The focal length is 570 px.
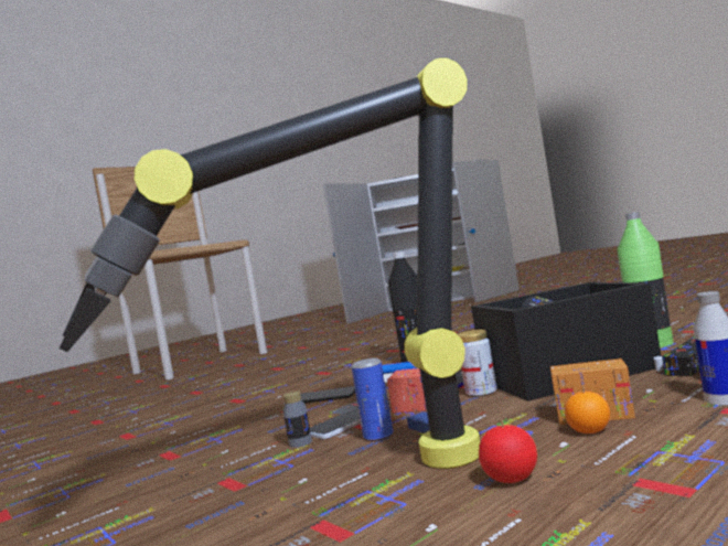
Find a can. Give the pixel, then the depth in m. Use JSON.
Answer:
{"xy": [372, 399], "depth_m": 0.970}

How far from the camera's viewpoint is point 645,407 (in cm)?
90.1

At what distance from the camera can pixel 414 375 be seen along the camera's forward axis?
111.2 cm

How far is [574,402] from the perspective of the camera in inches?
32.72

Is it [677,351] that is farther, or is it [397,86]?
[677,351]

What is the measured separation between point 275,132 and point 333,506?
49.9 centimetres

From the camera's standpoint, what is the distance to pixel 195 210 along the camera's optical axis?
2.58 metres

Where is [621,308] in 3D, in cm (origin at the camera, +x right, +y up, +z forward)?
(49.9, -6.8, 108.8)

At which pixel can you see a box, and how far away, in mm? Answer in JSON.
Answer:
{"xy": [596, 382], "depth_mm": 874}

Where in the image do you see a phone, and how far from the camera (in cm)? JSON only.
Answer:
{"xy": [328, 395], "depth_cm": 134.3}

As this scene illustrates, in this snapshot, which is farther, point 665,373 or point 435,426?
point 665,373

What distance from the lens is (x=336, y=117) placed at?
0.78 m

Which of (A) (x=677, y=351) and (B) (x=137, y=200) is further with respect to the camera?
(A) (x=677, y=351)

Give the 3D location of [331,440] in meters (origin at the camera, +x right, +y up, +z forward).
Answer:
(-0.058, -0.300, 1.025)

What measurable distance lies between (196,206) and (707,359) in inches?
85.88

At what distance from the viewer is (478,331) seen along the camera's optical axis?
1.16m

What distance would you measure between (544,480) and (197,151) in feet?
2.00

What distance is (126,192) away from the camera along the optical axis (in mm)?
2409

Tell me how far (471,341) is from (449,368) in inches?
13.19

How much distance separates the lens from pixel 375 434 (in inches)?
38.28
